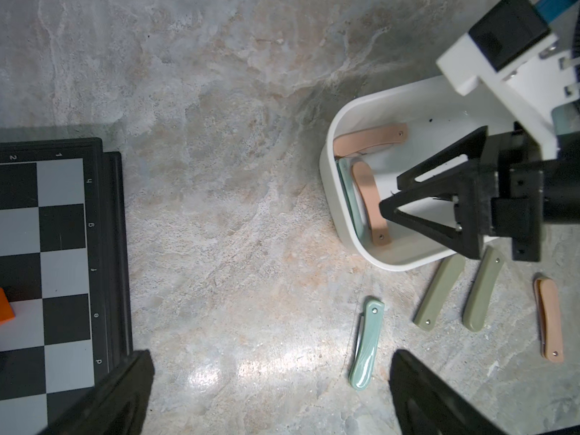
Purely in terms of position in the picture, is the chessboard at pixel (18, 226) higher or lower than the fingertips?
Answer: The chessboard at pixel (18, 226) is higher in the picture.
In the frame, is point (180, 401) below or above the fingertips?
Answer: In the frame, point (180, 401) is below the fingertips.
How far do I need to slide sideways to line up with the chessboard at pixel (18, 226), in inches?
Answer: Probably 9.0in left.
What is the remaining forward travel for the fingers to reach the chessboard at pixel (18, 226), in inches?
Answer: 5.4in ahead.
